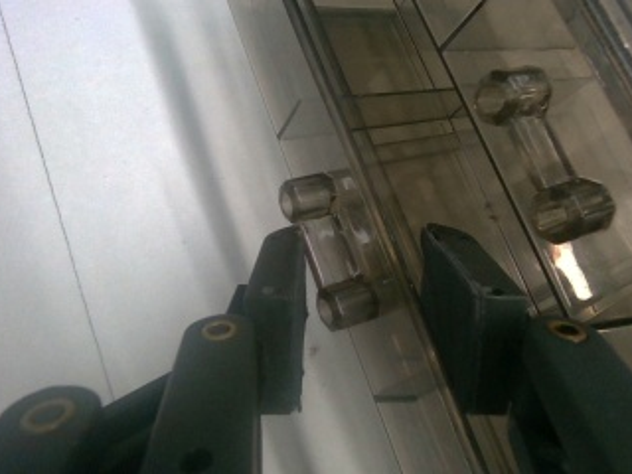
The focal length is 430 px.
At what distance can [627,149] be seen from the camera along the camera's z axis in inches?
2.79

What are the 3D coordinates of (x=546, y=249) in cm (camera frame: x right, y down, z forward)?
(3.8, 0.2, 7.0)

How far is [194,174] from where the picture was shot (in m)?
0.145

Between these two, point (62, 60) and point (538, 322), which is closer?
point (538, 322)

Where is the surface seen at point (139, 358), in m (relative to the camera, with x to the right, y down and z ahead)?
(-0.050, 0.034, 0.122)

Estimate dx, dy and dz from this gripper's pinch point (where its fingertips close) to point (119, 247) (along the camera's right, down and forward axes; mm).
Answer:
(-70, -3, 17)

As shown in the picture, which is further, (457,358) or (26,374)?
(26,374)

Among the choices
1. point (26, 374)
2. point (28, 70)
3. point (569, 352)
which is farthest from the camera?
point (28, 70)

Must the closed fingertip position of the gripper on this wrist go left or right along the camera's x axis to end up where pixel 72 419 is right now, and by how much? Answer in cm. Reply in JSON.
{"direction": "left", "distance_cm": 4.2}

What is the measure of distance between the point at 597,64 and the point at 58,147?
141mm

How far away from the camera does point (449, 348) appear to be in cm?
8.1

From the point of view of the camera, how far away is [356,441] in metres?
0.136

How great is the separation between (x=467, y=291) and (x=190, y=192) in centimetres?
9.9

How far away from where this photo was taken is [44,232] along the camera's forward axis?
12.4cm

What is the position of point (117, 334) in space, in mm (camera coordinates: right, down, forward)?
(-56, 27, 122)

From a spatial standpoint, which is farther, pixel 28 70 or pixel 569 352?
pixel 28 70

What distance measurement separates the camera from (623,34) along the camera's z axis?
69mm

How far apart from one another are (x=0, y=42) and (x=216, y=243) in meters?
0.092

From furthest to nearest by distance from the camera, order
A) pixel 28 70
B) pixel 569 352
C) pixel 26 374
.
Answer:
pixel 28 70 → pixel 26 374 → pixel 569 352

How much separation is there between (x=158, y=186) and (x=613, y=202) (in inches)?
4.82

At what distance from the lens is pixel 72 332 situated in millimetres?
118

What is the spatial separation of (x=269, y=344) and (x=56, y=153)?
0.337ft

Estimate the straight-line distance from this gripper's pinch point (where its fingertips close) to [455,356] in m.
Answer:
0.039

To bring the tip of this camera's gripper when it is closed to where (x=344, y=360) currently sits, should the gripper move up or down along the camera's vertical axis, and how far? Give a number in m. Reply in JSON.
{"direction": "down", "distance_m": 0.032}

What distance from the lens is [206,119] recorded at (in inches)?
6.02

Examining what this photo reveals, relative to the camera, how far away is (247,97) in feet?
0.531

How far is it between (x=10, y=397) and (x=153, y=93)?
10.0 cm
